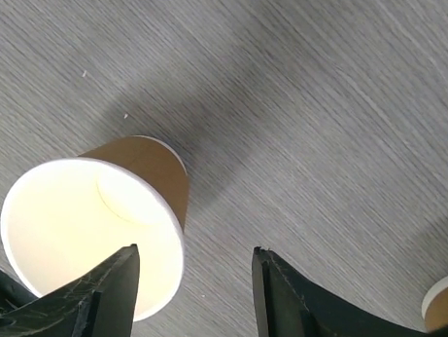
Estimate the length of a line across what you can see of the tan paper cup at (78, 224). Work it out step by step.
Actual span ≈ 8.3 cm
Edges: (1, 219), (182, 231)
Apparent span = √((182 − 1)² + (231 − 219)²) = 181 px
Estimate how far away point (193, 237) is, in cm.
27.2
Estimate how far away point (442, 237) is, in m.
0.249
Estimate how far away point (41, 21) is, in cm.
22.0
